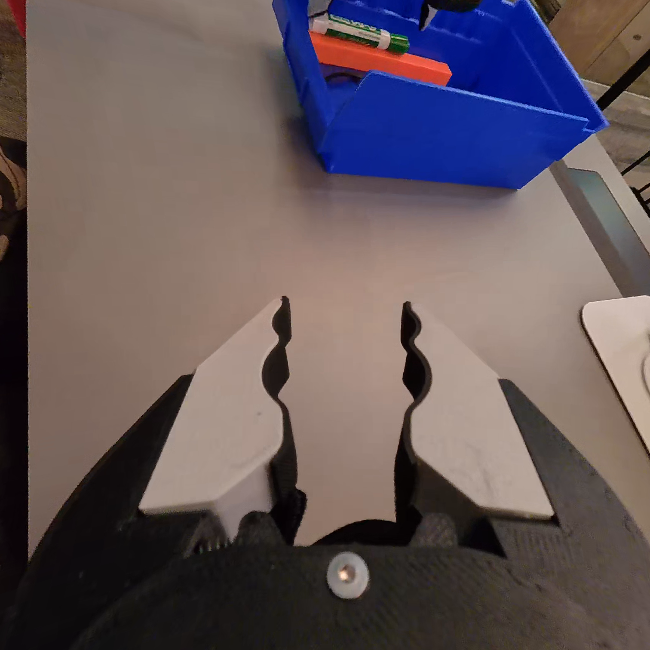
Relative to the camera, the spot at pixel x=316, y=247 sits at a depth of 11.7 inches.
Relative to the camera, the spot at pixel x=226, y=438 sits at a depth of 3.0 inches.
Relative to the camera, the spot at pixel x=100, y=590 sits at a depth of 2.0 inches.
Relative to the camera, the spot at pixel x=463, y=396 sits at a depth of 3.3 inches.
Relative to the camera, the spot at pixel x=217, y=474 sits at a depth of 2.7 inches.
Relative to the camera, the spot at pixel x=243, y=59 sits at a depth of 14.5 inches.
